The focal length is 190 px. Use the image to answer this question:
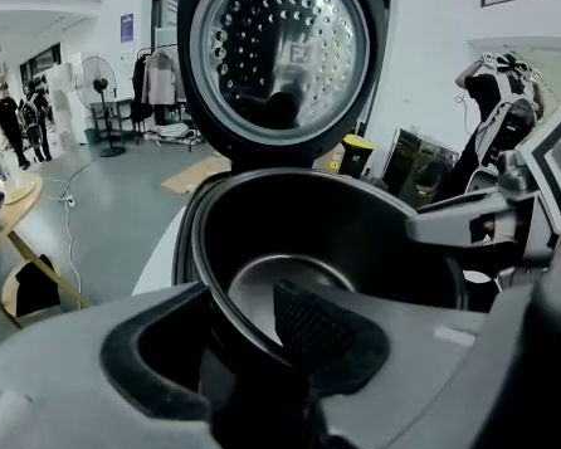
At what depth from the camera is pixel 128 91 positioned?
75.99 inches

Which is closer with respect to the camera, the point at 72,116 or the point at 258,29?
the point at 258,29

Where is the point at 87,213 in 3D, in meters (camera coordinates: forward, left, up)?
(1.151, 1.671, 0.026)

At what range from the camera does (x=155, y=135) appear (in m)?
2.414

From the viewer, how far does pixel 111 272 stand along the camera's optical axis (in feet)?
3.048

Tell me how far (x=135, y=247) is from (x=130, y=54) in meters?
3.008

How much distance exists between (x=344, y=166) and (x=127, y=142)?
336.9 cm

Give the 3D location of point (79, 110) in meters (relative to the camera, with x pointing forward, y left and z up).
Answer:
(1.700, 3.316, 1.830)

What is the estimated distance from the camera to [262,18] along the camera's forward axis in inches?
4.95

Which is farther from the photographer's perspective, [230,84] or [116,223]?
[116,223]

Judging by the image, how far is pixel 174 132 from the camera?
7.817 feet

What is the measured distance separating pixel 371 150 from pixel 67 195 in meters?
3.562

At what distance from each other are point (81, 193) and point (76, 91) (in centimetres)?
228.3

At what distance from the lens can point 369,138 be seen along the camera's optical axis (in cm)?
250.4

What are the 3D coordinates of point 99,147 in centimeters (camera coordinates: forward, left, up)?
(203.8, 288.5, 115.8)

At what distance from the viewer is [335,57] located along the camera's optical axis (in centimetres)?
18.6

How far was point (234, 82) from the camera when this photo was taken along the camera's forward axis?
167 millimetres

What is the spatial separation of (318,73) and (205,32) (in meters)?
0.145

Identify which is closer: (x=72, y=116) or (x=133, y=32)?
(x=133, y=32)

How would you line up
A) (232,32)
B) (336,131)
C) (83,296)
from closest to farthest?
1. (232,32)
2. (336,131)
3. (83,296)

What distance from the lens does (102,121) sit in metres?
2.088

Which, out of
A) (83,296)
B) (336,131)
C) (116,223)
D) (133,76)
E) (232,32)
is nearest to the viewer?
(232,32)

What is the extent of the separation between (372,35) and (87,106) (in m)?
3.983
